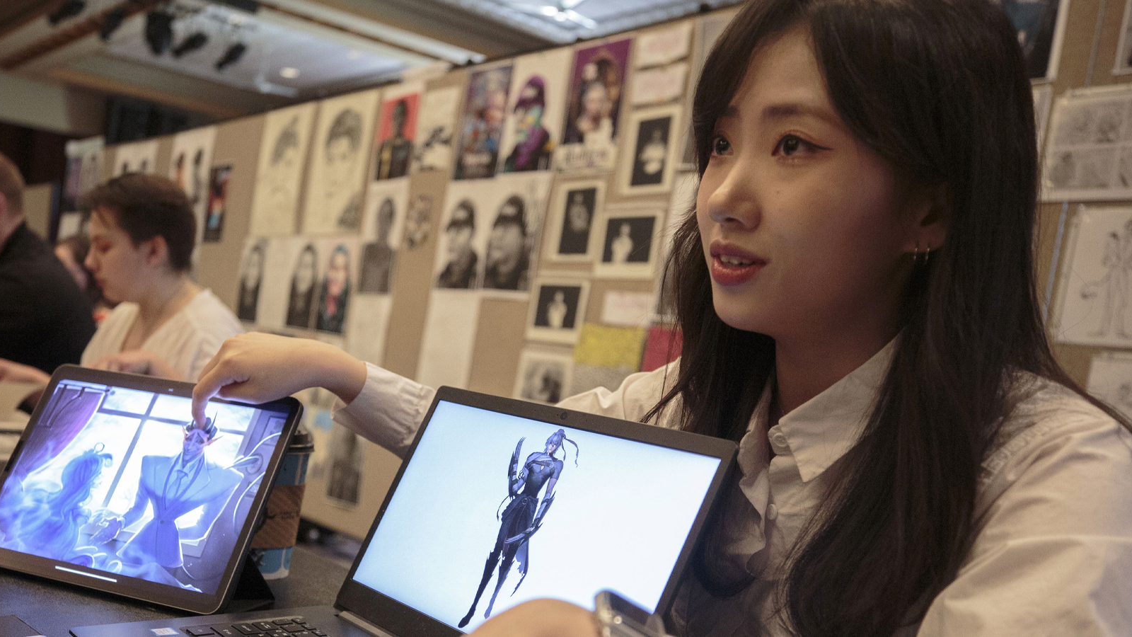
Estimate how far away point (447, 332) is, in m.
2.793
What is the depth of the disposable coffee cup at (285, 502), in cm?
92.3
